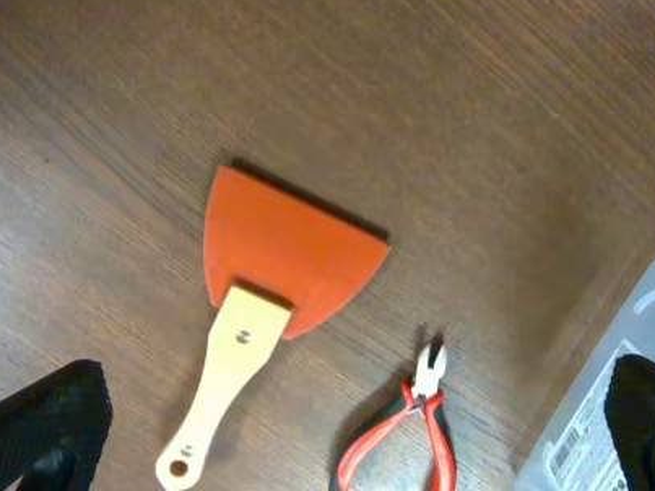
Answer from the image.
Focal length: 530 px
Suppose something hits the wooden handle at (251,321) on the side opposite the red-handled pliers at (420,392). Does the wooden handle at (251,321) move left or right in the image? Right
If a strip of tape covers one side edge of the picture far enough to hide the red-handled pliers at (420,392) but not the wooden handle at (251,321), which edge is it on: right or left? Right
